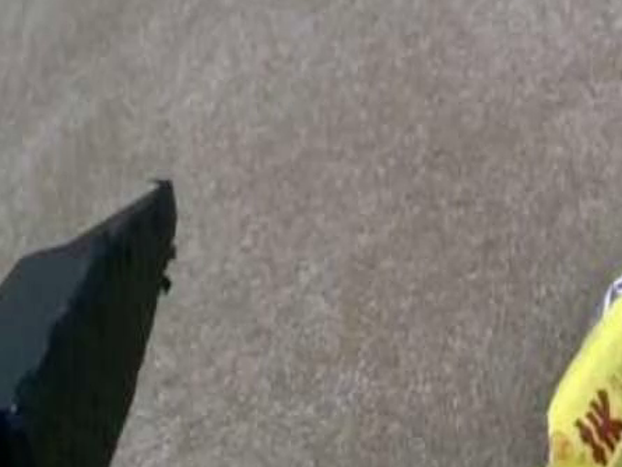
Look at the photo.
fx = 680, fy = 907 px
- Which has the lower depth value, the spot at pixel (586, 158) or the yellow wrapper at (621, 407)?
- The yellow wrapper at (621, 407).
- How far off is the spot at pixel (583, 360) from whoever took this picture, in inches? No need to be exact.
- 10 in.
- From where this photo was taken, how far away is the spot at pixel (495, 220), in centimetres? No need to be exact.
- 33 cm.
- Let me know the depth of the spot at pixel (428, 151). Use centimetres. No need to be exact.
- 37 cm.
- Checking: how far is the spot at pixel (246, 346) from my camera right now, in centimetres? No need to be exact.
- 36 cm.
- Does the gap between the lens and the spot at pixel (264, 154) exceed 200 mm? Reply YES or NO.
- YES.
